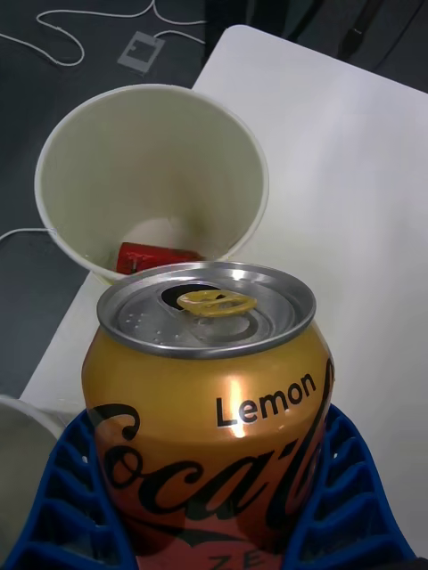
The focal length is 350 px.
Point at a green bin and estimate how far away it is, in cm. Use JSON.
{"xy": [236, 143], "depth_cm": 35.1}
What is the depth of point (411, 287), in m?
0.558
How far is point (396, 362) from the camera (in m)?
0.517
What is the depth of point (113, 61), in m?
1.608
